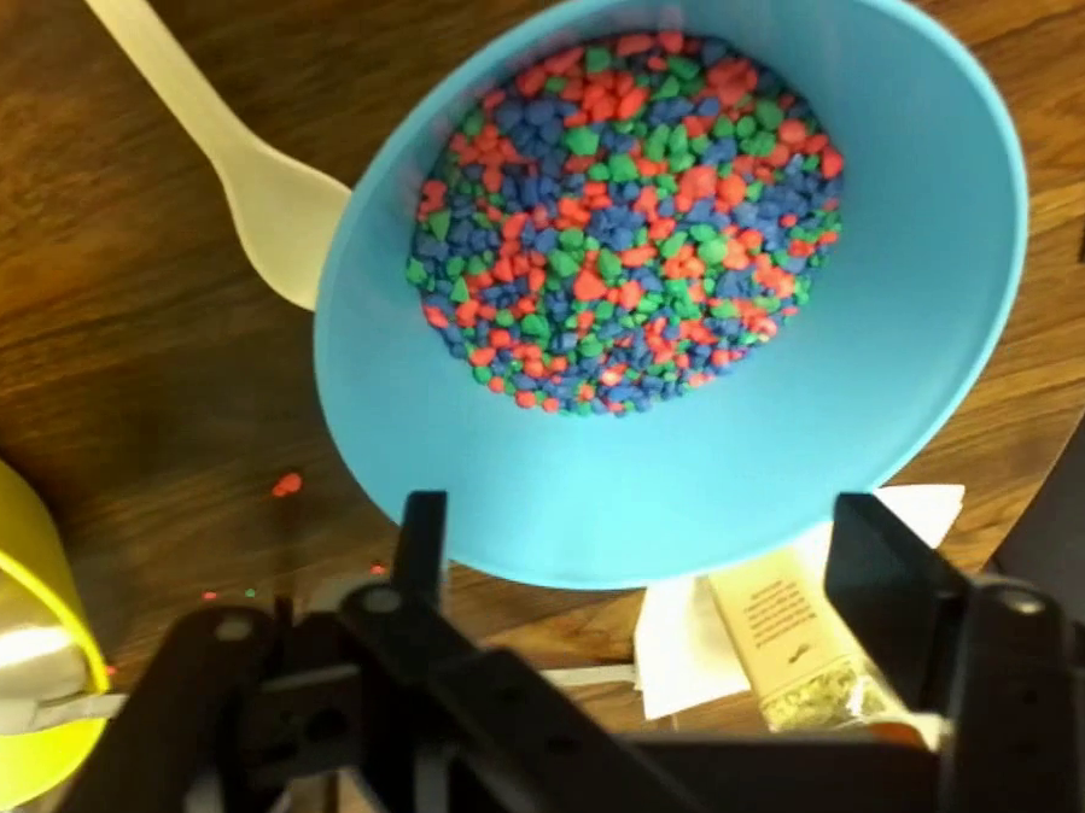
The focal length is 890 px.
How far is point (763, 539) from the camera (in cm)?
27.0
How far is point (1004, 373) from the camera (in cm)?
32.4
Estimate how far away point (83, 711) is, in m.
0.275
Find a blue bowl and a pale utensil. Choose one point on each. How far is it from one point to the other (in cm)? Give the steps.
Blue bowl: at (624, 495), depth: about 28.7 cm
Pale utensil: at (287, 217), depth: about 24.7 cm
Offset across the image: about 12.9 cm
Depth offset = 28.7 - 24.7 = 4.0 cm
Total distance = sqrt(offset across the image^2 + depth offset^2) = sqrt(12.9^2 + 4.0^2) = 13.5 cm
